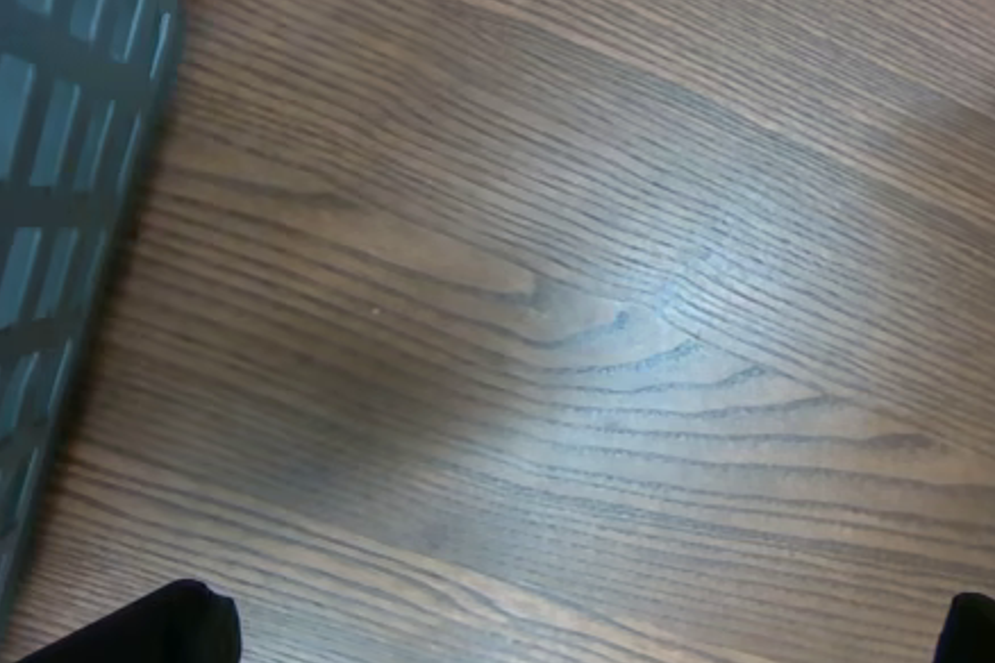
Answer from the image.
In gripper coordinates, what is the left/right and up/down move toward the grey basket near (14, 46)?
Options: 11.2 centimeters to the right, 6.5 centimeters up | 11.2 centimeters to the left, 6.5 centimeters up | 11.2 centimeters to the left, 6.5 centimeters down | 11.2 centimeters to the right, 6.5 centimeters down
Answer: 11.2 centimeters to the left, 6.5 centimeters up
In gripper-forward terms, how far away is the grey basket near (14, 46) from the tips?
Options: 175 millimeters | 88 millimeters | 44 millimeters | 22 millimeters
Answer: 88 millimeters
